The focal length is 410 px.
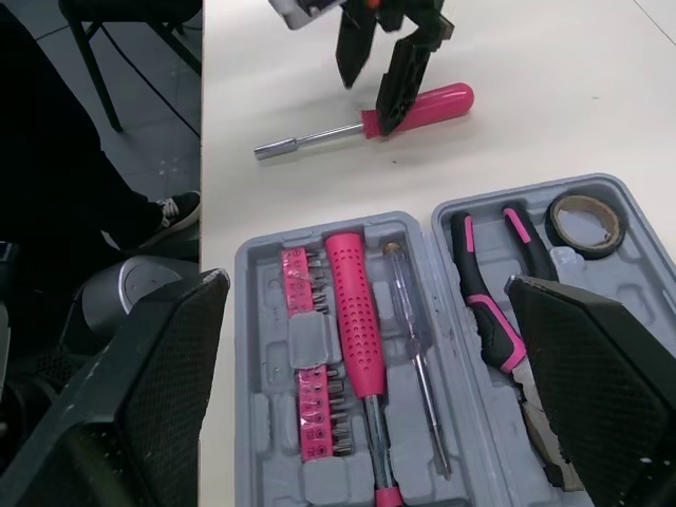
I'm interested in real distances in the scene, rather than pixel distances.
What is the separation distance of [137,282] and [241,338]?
0.17 metres

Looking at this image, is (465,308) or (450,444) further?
(465,308)

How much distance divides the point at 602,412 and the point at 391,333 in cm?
16.7

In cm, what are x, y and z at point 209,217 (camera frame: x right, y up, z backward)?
(-9.7, 2.9, -30.7)

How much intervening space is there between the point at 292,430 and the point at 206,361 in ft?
0.46

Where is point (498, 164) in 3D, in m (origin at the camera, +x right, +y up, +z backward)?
(0.112, 0.064, -0.289)

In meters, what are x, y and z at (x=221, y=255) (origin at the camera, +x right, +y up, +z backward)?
(-0.083, 0.000, -0.288)

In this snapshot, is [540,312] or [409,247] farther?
[409,247]

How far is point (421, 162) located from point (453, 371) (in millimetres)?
157

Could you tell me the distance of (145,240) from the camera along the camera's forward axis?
3.601ft

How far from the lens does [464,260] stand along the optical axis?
23.7 centimetres

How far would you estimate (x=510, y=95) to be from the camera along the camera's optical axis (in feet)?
1.04

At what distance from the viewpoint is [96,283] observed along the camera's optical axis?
0.35 meters

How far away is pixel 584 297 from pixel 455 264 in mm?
165

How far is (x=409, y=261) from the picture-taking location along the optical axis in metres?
0.24

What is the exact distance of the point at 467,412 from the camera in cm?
19.8

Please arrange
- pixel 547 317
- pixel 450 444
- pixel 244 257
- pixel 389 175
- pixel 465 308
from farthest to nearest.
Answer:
pixel 389 175 > pixel 244 257 > pixel 465 308 > pixel 450 444 > pixel 547 317

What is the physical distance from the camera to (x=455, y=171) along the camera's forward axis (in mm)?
291

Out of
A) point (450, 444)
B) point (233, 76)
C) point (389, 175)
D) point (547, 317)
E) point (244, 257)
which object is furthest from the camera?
point (233, 76)

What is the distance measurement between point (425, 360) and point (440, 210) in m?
0.09

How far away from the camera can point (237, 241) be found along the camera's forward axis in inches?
11.48

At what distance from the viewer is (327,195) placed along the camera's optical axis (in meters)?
0.30

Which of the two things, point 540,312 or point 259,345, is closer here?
point 540,312
